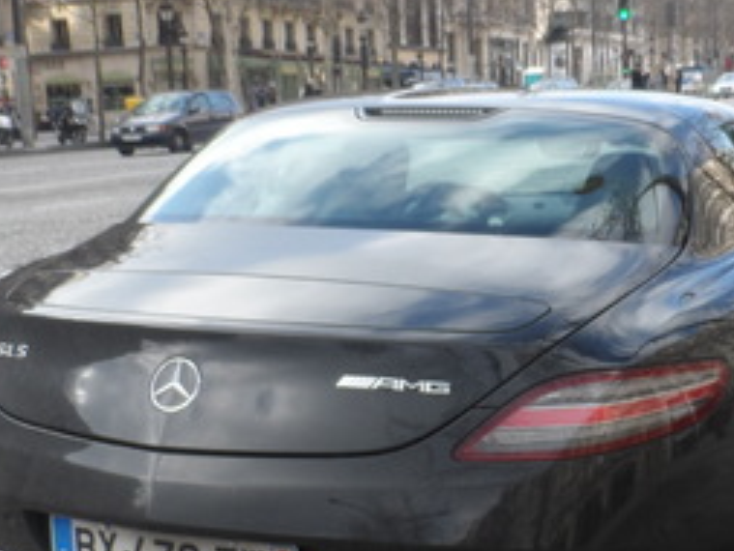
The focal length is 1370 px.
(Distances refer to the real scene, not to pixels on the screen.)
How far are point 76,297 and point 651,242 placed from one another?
1.24 meters

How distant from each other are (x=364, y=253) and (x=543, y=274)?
1.39 feet

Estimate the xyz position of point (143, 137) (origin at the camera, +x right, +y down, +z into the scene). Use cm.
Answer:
(-508, -316, 3227)

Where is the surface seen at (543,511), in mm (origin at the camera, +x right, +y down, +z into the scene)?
(303, 405, 2328)

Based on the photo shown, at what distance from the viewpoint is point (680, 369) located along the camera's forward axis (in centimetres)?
252

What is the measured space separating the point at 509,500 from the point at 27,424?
0.98 m

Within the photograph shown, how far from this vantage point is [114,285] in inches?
115

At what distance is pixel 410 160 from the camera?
3.53 meters

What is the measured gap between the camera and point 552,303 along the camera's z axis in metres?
2.59

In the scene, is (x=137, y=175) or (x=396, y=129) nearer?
(x=396, y=129)

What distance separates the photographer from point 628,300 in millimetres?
2659

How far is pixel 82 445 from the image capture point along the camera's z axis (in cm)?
262

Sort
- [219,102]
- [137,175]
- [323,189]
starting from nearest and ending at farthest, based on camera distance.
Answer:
[323,189], [137,175], [219,102]

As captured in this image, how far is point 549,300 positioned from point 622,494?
42 centimetres

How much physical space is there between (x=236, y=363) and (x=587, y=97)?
168 centimetres

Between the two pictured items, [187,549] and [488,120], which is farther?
[488,120]

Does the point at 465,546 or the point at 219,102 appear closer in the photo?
the point at 465,546

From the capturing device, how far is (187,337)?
2596mm

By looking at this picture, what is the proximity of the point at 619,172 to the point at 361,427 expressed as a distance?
1199mm

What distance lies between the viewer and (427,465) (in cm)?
237

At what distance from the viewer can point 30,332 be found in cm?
283

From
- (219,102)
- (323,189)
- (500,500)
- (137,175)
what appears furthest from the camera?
(219,102)

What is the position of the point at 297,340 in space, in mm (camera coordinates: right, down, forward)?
(-123, 118, 2509)
